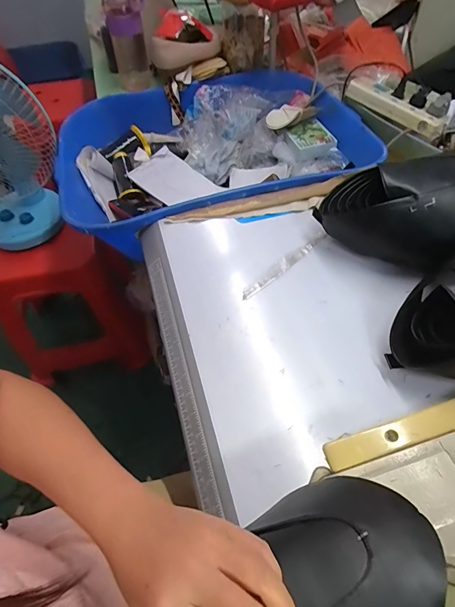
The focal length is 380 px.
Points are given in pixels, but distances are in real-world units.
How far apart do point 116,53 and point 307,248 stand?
70.0 cm

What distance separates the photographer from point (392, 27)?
3.319 ft

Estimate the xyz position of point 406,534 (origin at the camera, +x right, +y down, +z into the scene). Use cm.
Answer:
(12.8, 16.5, 26.9)

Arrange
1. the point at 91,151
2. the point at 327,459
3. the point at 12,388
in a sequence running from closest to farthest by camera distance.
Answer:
the point at 12,388 < the point at 327,459 < the point at 91,151

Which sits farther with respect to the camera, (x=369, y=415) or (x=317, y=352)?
(x=317, y=352)

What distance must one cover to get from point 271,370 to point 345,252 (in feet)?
0.760

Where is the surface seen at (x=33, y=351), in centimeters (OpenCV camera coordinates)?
(-56.9, 14.2, 110.7)

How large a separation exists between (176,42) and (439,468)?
3.105ft

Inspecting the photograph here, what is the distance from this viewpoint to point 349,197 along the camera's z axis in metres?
0.544

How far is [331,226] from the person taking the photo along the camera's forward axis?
0.549 meters

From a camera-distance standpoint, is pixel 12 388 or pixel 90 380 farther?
pixel 90 380

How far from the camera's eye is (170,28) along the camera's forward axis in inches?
36.47

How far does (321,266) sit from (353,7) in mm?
1026

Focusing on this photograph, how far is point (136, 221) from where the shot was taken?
608mm

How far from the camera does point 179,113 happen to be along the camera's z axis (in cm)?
93.4

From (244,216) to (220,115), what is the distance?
421 mm

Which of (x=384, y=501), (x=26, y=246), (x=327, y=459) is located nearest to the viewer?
(x=384, y=501)

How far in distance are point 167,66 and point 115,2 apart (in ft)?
0.517

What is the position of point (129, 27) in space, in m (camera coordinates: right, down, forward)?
(-0.216, -0.607, 0.829)

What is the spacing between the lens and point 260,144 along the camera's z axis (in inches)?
34.23

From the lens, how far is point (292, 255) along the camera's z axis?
562mm

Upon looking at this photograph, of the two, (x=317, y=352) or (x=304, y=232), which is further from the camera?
(x=304, y=232)

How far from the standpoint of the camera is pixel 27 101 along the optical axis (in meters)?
0.716
